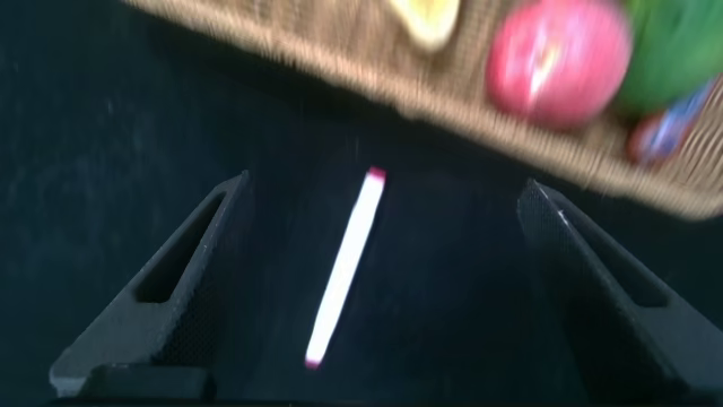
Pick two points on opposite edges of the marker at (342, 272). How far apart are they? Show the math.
Actual size ≈ 16.7 cm
Endpoints: (309, 368), (379, 168)
Apparent size = sqrt((379 - 309)^2 + (368 - 168)^2) = 212 px
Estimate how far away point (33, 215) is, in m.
0.257
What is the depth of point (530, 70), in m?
0.183
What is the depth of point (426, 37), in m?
0.204
